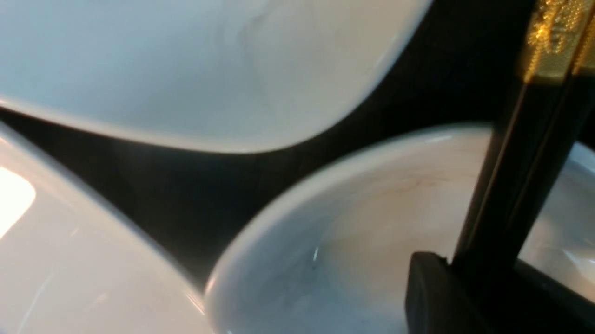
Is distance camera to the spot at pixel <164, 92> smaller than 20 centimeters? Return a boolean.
True
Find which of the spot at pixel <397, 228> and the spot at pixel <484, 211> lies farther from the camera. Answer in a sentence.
The more distant is the spot at pixel <397, 228>.
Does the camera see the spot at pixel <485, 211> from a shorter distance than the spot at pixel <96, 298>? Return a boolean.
True
